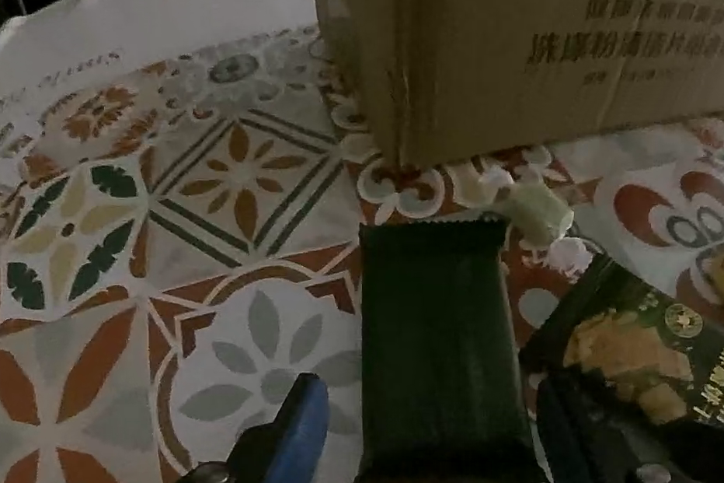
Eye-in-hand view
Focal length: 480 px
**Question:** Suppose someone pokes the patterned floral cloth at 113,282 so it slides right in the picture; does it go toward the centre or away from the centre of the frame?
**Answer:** Toward the centre.

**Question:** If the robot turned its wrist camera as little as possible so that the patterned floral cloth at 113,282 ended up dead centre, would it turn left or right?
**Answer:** Left.

